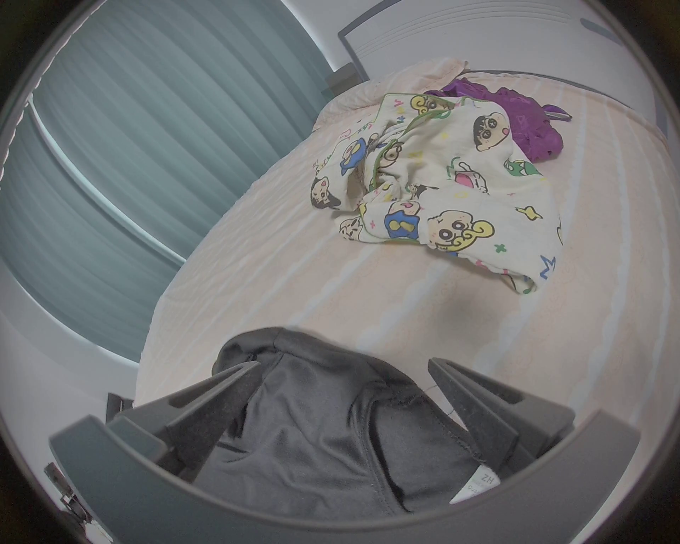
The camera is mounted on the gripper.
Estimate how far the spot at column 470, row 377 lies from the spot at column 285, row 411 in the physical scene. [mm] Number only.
150

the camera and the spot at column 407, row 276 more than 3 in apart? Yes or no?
yes

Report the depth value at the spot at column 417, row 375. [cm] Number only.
11.8

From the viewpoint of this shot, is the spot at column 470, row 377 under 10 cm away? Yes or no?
yes

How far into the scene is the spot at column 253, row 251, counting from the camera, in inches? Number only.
14.6

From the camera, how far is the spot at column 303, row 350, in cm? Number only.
15.7

